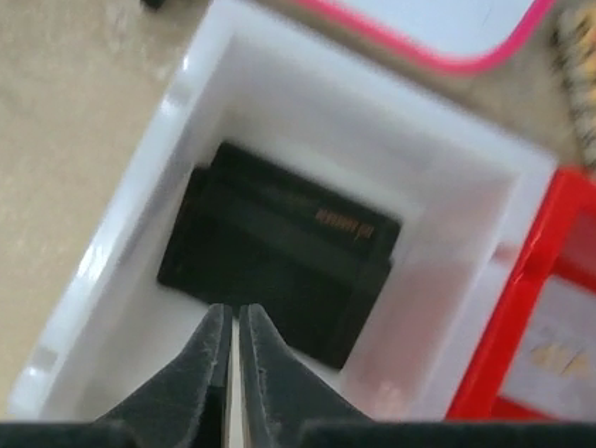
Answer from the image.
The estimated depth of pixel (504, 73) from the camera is 0.289 metres.
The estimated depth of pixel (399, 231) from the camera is 0.271 metres.
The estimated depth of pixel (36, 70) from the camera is 0.255 metres.
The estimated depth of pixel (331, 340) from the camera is 0.261 metres.
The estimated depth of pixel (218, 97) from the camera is 0.221 metres.
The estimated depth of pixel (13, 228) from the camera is 0.247 metres.
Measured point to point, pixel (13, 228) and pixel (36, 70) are 0.068 metres apart.
